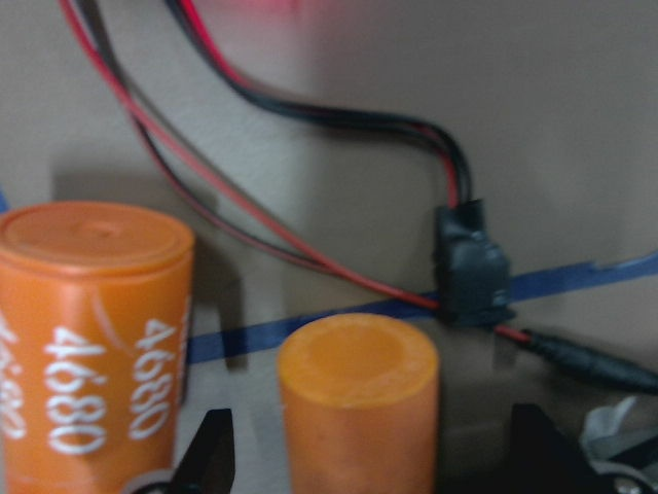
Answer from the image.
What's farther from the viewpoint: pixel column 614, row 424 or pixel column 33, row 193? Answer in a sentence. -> Looking at pixel column 614, row 424 and pixel column 33, row 193, the one further back is pixel column 614, row 424.
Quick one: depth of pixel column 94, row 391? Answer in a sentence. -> The z-distance from the camera to pixel column 94, row 391 is 11.1 centimeters.
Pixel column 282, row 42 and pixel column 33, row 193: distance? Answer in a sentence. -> Pixel column 33, row 193 lies at a distance from pixel column 282, row 42 of about 8.5 centimeters.
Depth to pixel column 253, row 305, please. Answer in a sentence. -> The estimated depth of pixel column 253, row 305 from the camera is 15.6 centimeters.
